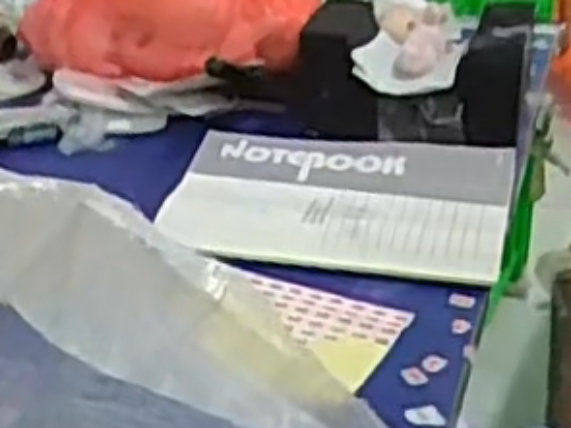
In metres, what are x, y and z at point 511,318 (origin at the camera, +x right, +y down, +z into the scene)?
(0.296, 0.137, 1.669)

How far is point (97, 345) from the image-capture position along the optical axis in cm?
47.1

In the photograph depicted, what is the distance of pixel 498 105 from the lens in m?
0.858

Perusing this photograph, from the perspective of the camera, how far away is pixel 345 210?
0.738 m

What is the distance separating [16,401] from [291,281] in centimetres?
18.2

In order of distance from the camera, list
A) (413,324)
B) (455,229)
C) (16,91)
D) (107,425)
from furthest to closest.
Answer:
(16,91) > (455,229) > (413,324) > (107,425)

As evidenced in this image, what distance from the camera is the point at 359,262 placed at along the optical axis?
693 millimetres

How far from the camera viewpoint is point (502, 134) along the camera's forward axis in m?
0.857

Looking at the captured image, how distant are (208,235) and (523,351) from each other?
1.009 metres

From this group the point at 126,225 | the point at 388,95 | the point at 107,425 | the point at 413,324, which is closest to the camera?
the point at 126,225

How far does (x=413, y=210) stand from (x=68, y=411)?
27.4 centimetres

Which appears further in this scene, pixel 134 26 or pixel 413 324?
pixel 134 26

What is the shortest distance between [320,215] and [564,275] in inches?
21.02

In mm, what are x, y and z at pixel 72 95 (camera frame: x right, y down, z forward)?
(-152, -84, 864)

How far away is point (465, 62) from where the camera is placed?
0.825m

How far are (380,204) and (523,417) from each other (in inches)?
38.10

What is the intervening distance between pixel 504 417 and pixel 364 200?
94.0 centimetres

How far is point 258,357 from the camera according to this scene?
445mm

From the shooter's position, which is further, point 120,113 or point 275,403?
point 120,113

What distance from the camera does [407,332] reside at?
0.636 metres

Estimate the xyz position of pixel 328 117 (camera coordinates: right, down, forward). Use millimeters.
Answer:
(28, -64, 815)

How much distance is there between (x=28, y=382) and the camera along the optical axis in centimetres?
56.3

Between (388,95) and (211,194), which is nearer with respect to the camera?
(211,194)
